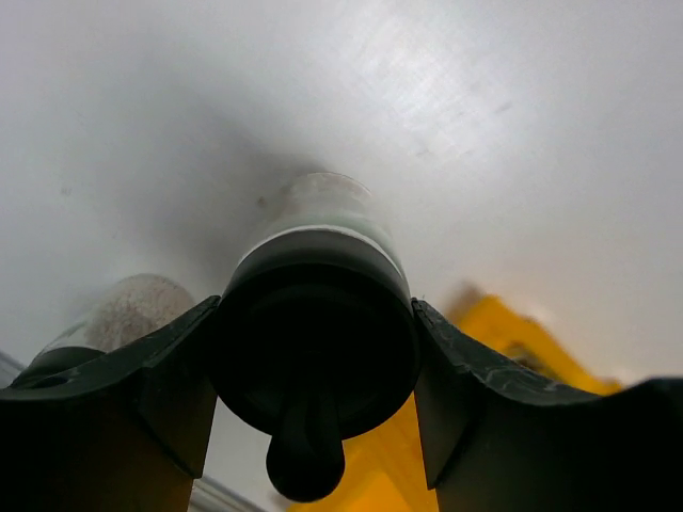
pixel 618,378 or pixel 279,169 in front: pixel 279,169
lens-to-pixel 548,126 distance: 24 centimetres
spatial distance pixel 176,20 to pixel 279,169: 9 centimetres
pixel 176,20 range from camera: 22 centimetres
